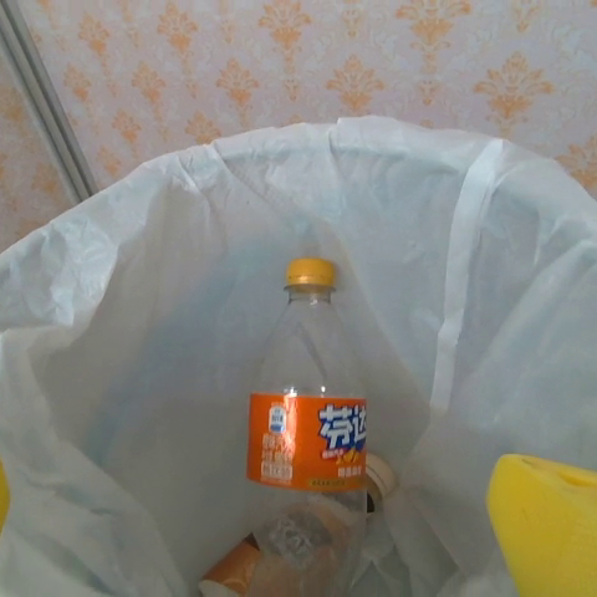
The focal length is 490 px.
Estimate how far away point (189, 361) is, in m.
0.31
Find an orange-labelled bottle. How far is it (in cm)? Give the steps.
Position in the image: (309, 435)
Edge pixels: (249, 427), (366, 427)
Span in pixels = 366 − 249 = 117 px
Real span ≈ 6.7 cm
Distance = focal length × real span / span in pixels = 490 × 6.7 / 117 = 28.1 cm
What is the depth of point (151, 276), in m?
0.28
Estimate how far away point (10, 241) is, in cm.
76.9
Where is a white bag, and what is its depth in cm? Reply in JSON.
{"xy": [118, 373], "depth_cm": 28.6}
